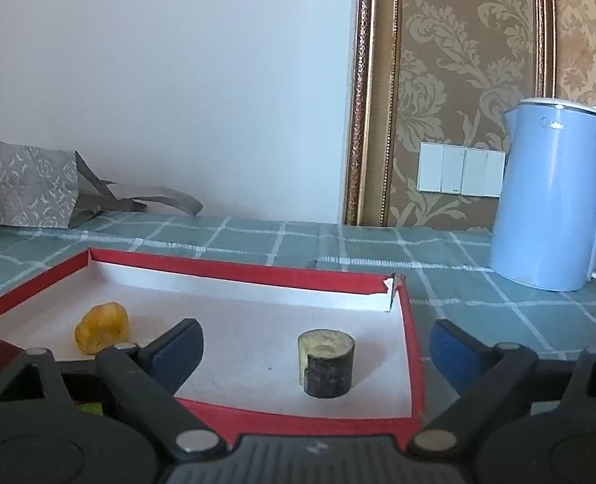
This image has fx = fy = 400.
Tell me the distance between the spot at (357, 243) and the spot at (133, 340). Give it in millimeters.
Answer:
369mm
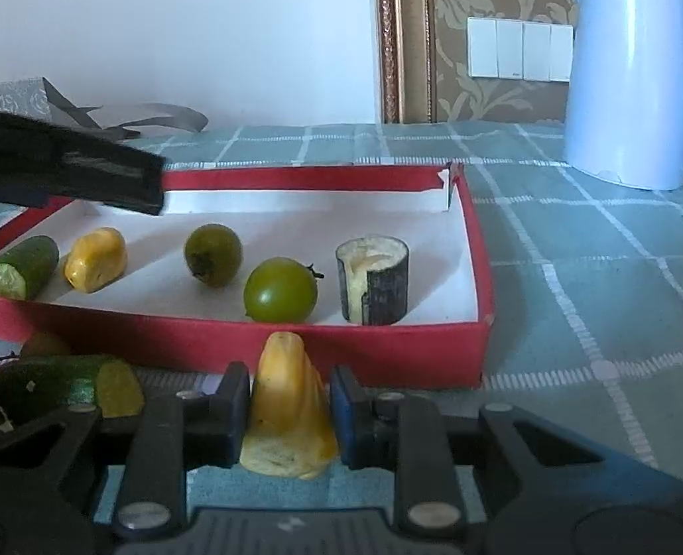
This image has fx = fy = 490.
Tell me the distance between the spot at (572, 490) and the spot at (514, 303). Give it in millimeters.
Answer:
213mm
